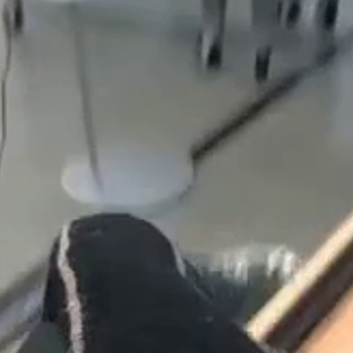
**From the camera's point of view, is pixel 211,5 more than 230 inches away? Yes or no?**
no

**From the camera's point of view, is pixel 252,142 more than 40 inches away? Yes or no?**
yes

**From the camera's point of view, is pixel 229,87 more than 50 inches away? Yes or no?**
yes

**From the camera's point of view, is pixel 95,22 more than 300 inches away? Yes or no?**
no

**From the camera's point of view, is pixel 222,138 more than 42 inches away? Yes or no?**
yes

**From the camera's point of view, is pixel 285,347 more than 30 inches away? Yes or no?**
no

